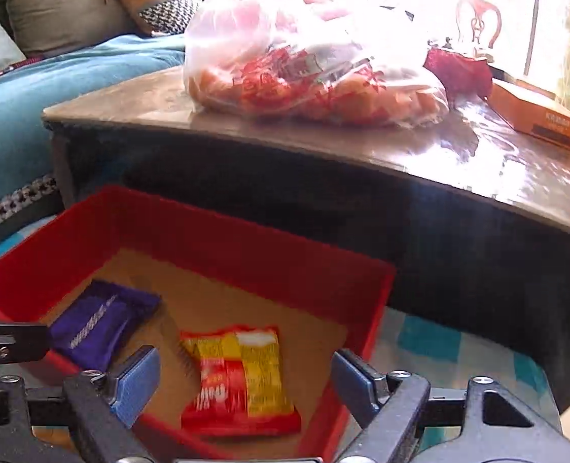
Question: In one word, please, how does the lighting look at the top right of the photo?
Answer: Bright

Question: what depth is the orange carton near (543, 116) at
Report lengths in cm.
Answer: 40.8 centimetres

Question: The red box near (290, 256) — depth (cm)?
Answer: 30.6 centimetres

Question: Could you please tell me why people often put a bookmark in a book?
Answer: To remember their page

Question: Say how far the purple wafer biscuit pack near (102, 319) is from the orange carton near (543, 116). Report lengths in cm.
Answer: 56.5 centimetres

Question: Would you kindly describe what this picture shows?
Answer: A gripper's blue-padded fingers are in front of a red-sided box holding a purple packet and a red and yellow packet, with a plastic bag of reddish-orange items on a table behind it.

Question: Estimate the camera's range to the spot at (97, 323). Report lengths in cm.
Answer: 26.9 centimetres

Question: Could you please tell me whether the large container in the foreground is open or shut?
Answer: It is open at the top, so its contents can be seen.

